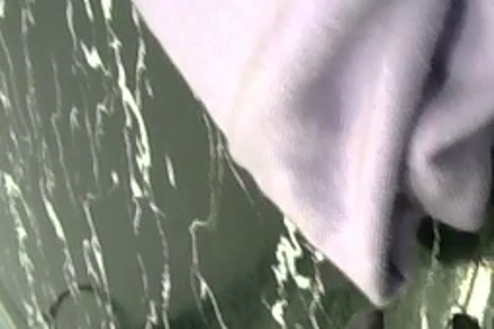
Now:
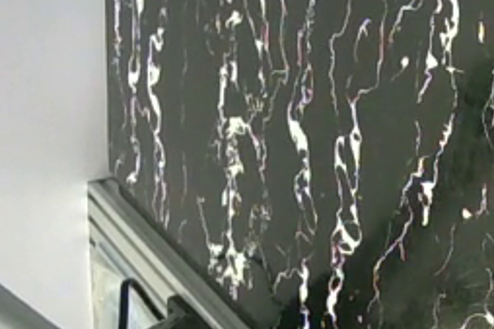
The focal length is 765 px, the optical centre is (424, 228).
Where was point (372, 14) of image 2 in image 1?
[76, 102]
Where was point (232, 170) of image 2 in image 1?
[19, 232]
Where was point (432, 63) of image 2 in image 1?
[137, 191]
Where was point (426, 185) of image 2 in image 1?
out of view
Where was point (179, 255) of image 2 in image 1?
[8, 300]
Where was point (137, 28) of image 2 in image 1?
out of view
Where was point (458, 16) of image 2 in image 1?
[146, 141]
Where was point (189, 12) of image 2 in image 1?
out of view
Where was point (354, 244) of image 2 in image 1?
out of view
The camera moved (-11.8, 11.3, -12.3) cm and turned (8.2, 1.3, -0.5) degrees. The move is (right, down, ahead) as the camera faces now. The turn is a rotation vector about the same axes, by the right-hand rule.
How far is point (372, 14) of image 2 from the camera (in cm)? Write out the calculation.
In image 1: (76, 102)
Lens distortion: small
Without the rotation = (76, 102) rotated by (-8.2, -1.3, 0.5) degrees = (60, 209)
Parallax in x = 60 - 372 = -312 px
Pixels from centre = 60 - 424 = -364 px
Depth = (focal length * move right - pixels from centre * move ahead) / parallax = (765 * (-11.8) - (-364) * (-12.3)) / (-312) = (-9027 - 4477.2) / (-312) = -13504.2 / (-312) = 43.3 cm
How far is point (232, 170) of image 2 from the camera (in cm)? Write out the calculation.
In image 1: (19, 232)
Lens distortion: small
Without the rotation = (19, 232) rotated by (-8.2, -1.3, 0.5) degrees = (-9, 339)
Parallax in x = -9 - 232 = -241 px
Pixels from centre = -9 - 424 = -433 px
Depth = (focal length * move right - pixels from centre * move ahead) / parallax = (765 * (-11.8) - (-433) * (-12.3)) / (-241) = (-9027 - 5325.9) / (-241) = -14352.9 / (-241) = 59.6 cm
